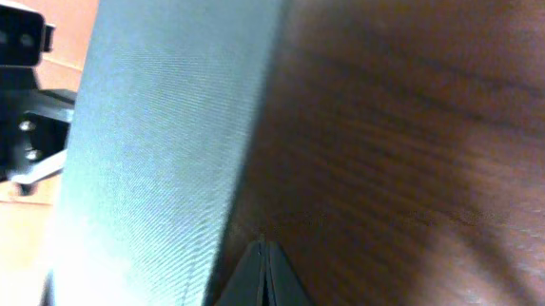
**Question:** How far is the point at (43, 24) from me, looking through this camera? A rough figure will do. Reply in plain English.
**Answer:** The point at (43, 24) has a depth from the camera of 22 cm.

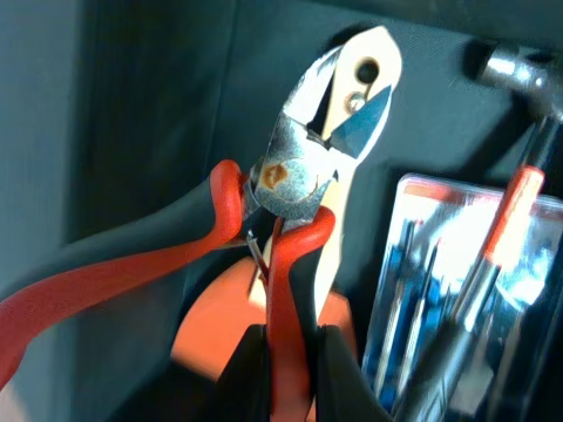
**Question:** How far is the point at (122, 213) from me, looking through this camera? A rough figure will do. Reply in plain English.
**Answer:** The point at (122, 213) has a depth from the camera of 15 cm.

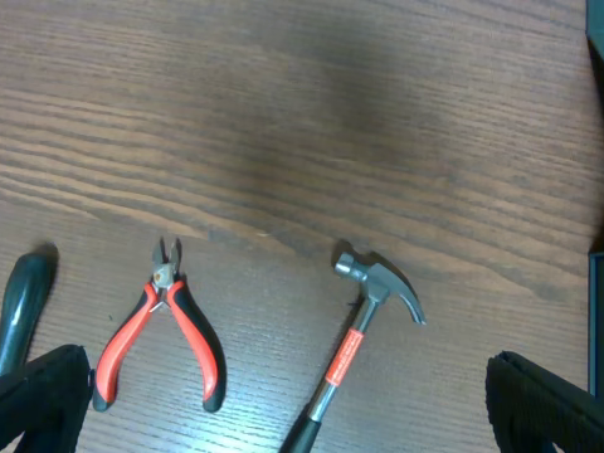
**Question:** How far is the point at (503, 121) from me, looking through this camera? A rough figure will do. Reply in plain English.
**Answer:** The point at (503, 121) has a depth from the camera of 29 cm.

